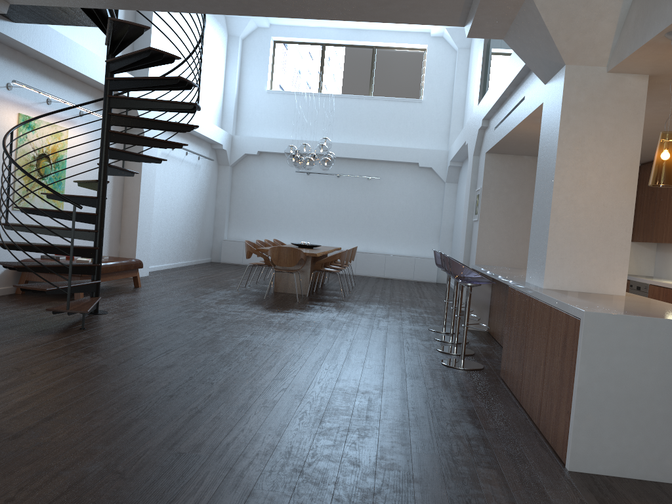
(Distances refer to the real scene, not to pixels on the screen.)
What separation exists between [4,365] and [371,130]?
39.7ft

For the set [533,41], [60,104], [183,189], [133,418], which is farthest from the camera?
[183,189]

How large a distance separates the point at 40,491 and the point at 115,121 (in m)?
4.89

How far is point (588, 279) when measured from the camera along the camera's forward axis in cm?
438

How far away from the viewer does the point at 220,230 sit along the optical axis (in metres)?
15.3

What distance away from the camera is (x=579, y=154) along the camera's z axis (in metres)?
4.36

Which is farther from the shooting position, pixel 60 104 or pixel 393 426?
pixel 60 104

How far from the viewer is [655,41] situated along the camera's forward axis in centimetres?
360

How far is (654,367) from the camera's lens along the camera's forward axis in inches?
120

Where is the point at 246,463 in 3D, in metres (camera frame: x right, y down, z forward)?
(-0.44, 1.03, 2.85)

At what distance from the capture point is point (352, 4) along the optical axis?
470 centimetres

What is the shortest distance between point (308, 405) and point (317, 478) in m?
1.10

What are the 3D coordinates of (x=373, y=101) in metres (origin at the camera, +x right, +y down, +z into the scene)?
(0.96, -3.91, 15.10)

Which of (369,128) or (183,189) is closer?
(183,189)

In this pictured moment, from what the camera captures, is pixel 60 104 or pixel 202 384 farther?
pixel 60 104

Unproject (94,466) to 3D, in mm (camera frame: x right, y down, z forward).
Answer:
(-1108, 985, 2667)

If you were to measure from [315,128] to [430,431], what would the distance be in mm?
12551

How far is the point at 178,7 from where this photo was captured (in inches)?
201

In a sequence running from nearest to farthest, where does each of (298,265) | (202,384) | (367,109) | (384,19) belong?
(202,384) < (384,19) < (298,265) < (367,109)

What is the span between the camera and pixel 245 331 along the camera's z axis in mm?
6224

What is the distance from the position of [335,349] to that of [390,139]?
1027 centimetres

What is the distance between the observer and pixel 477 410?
405 cm

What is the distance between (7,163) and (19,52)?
137 cm
